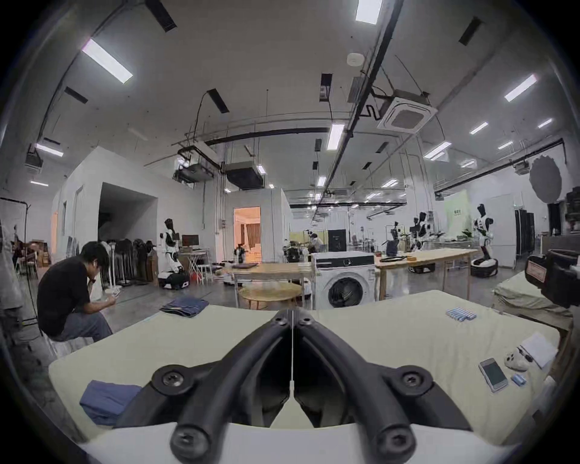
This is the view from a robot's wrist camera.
What's the additional depth of the spot at (271, 218) compared with the spot at (345, 330)?
5.89 m
The spot at (331, 305) and the spot at (284, 156): distance?
7.96 m
Range to the spot at (284, 156)?
8.09 m
need distance the spot at (425, 174) to the spot at (214, 99)
8.21 m
Depth estimate for the spot at (425, 174), please.
5.38 m
How far into the scene is the spot at (331, 305), counting from the camera?
1.55 m
